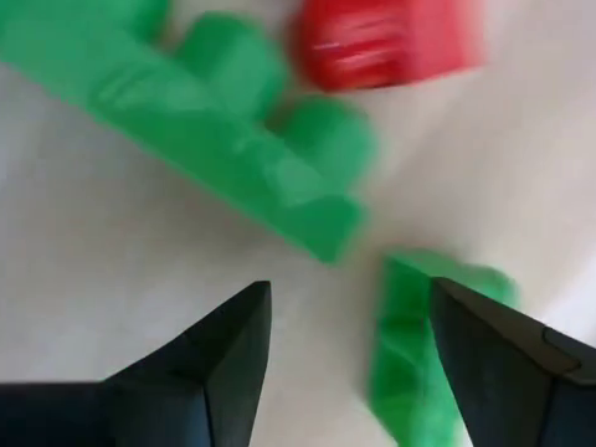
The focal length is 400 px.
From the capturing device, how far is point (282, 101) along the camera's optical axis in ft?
0.39

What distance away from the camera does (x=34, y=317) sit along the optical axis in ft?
0.39

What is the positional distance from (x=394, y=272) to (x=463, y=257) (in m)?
0.03

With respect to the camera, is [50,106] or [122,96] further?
[50,106]

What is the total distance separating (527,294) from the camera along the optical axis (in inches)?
6.38

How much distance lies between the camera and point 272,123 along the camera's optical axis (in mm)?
120

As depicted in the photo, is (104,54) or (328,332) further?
(328,332)

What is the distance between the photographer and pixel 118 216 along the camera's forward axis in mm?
117

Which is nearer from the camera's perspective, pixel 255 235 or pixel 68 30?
pixel 68 30

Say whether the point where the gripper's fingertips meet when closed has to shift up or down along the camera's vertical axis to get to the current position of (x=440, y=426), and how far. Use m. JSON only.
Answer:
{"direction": "down", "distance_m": 0.044}

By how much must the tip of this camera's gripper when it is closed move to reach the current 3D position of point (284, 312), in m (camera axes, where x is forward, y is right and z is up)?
(0.028, -0.017, -0.011)

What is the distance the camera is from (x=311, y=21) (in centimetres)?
9.6

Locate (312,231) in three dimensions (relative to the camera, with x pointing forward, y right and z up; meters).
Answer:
(0.095, 0.003, -0.002)

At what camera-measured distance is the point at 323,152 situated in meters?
0.10

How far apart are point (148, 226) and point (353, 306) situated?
7.4 cm

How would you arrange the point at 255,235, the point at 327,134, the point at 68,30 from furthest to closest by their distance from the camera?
the point at 255,235, the point at 327,134, the point at 68,30

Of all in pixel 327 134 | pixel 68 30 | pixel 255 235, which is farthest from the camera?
pixel 255 235

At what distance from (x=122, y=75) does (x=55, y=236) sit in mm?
59

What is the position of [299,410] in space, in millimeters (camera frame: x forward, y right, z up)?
(149, 1, -70)

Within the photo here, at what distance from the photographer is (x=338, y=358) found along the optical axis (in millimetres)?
147

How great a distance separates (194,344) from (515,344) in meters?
0.06

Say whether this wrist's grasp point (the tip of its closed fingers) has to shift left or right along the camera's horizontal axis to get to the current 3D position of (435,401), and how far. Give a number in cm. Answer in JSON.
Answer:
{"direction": "right", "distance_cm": 2.9}

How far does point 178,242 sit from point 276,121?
47 millimetres

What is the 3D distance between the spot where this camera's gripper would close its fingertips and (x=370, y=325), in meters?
0.04

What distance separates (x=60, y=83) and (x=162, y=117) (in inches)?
0.75

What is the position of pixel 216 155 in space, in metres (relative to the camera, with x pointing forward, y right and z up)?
(0.086, -0.017, 0.014)

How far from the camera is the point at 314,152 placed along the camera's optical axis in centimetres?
10.0
